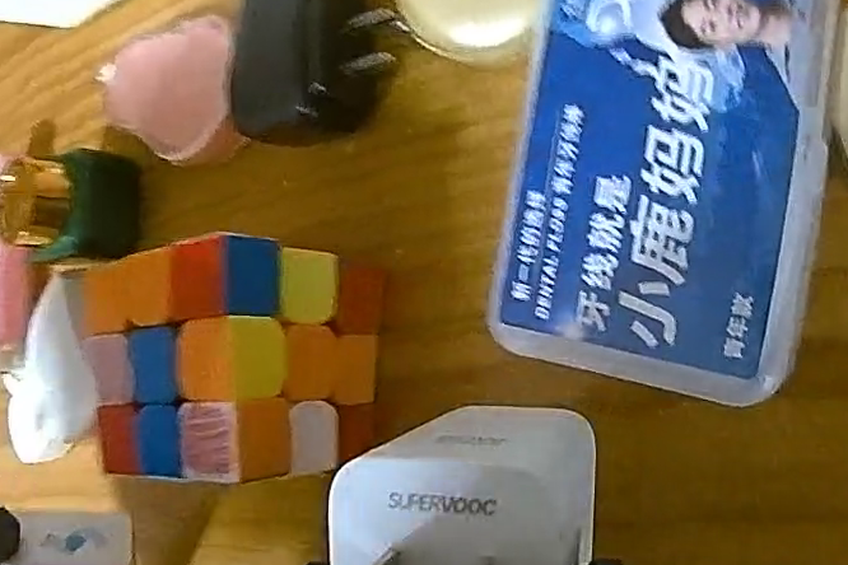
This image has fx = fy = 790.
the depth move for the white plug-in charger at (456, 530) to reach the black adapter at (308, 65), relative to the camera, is farther
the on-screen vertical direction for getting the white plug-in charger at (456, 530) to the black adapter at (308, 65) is up
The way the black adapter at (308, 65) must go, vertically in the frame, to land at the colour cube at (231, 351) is down.
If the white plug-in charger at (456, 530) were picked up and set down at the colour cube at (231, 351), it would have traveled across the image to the left.
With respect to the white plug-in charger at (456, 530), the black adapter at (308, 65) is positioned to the left in the frame.
